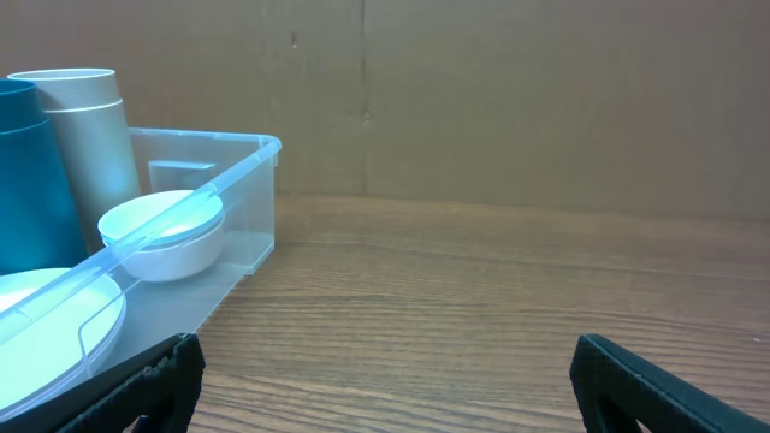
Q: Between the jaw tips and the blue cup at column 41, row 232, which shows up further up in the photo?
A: The blue cup at column 41, row 232 is further up in the photo.
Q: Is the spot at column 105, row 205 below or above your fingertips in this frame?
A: In the frame, the spot at column 105, row 205 is above the fingertips.
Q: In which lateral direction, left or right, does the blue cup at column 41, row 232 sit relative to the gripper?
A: From what I can see, left.
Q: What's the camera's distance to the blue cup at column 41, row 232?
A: Its depth is about 37.0 centimetres.
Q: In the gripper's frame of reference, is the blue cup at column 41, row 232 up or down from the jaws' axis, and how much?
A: It's 9.8 centimetres down in the gripper's frame.
